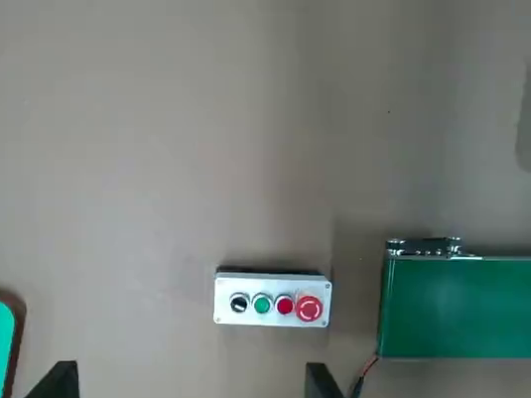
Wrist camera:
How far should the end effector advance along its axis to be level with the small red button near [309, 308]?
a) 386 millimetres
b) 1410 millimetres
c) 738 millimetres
a
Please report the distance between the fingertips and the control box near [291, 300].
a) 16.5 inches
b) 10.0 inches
a
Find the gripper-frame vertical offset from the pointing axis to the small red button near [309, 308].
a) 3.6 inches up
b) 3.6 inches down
b
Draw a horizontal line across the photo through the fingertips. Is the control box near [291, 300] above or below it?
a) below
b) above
b
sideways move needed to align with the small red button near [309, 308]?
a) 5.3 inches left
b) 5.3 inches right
b
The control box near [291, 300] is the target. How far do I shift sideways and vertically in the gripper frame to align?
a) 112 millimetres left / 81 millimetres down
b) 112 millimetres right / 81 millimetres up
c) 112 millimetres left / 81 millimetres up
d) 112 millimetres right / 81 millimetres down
d
